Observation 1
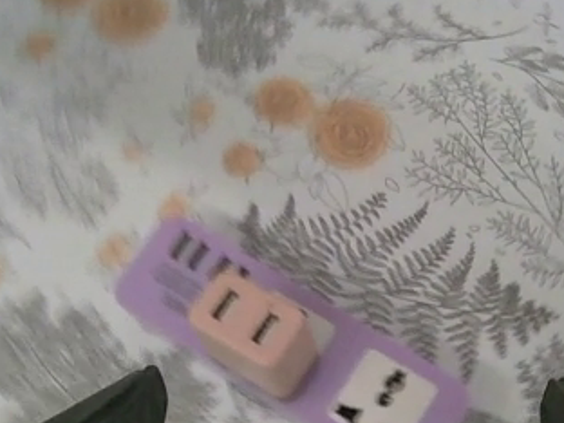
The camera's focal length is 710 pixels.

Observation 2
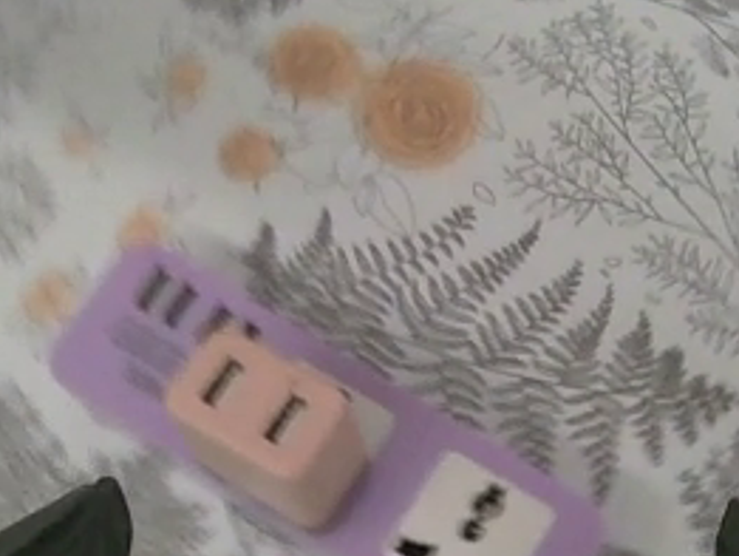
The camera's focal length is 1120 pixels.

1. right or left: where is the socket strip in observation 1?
Left.
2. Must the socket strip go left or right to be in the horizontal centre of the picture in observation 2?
Right.
